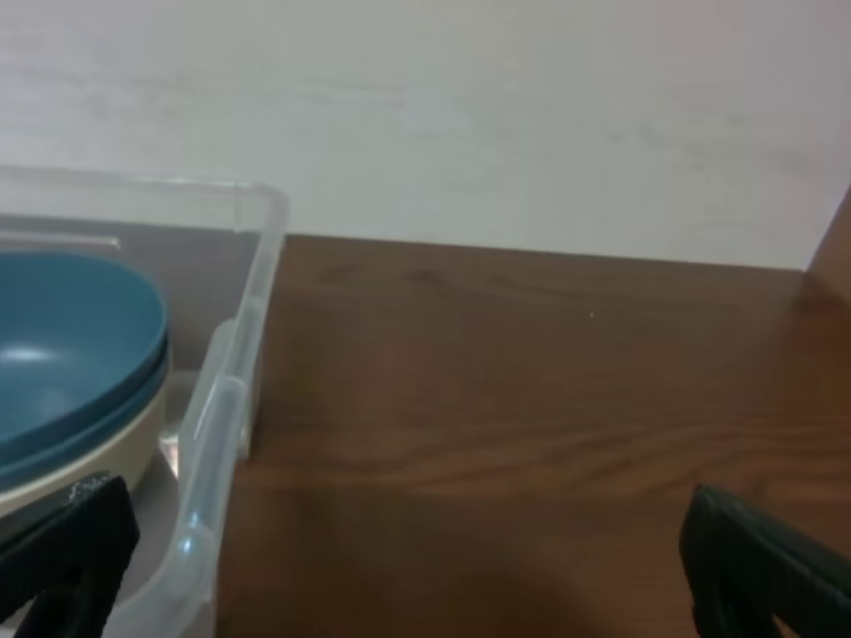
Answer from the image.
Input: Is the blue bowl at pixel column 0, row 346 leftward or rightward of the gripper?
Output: Left.
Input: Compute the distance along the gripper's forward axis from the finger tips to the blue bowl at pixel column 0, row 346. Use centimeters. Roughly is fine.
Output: Approximately 21 cm.
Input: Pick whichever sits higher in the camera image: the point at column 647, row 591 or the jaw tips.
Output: The jaw tips.
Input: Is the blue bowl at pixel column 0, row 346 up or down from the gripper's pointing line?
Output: Down.
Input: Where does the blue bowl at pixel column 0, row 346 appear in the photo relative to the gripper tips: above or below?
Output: Above.
